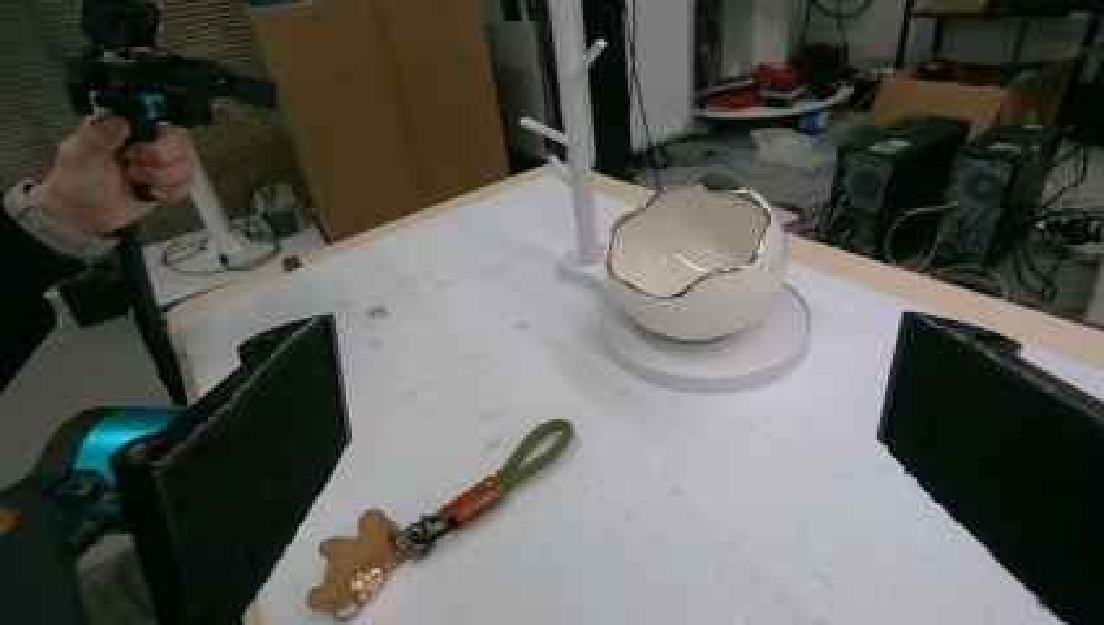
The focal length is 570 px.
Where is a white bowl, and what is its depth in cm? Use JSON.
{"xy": [696, 256], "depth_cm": 46.2}
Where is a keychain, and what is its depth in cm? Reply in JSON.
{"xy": [363, 558], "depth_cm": 32.2}
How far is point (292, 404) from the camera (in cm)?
7.4
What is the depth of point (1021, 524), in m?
0.068
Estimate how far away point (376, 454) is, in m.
0.397
